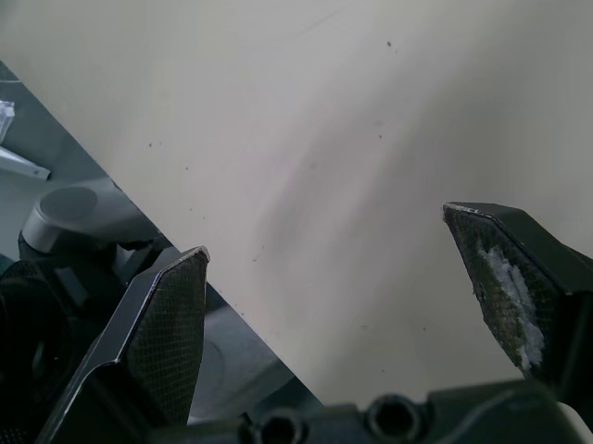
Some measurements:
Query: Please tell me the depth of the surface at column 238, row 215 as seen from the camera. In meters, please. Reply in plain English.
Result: Somewhere near 0.168m.
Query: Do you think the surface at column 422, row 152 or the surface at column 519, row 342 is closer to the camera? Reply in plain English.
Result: The surface at column 519, row 342 is nearer the lens.
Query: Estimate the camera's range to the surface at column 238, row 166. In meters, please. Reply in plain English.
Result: Its depth is about 0.172m.
